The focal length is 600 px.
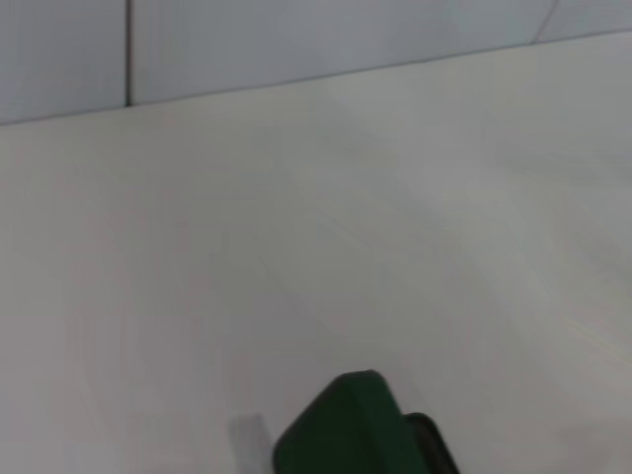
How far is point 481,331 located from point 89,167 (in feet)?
0.921

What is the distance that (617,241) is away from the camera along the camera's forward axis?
460 mm

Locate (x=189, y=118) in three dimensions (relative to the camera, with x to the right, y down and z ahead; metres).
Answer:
(-0.090, -0.091, 0.453)

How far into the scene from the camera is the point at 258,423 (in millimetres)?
327

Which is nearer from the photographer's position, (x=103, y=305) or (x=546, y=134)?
(x=103, y=305)

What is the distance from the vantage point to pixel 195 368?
0.339 m

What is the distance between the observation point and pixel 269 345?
35.5 cm

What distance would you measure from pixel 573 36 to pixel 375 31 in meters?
0.252

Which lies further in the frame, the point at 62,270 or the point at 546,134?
the point at 546,134

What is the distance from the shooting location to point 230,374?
0.340 metres

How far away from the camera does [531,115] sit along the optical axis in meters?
0.536

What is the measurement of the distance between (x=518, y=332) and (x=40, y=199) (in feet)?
1.042

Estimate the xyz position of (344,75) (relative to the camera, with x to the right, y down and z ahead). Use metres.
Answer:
(0.029, -0.139, 0.508)

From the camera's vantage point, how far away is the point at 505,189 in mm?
469

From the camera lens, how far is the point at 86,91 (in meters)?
0.414

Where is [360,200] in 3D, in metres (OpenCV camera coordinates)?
(0.037, -0.028, 0.435)

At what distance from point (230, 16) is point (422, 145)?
0.578 ft

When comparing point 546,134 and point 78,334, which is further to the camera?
point 546,134

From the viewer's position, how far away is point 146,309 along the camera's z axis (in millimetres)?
355

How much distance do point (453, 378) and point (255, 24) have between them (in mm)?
274
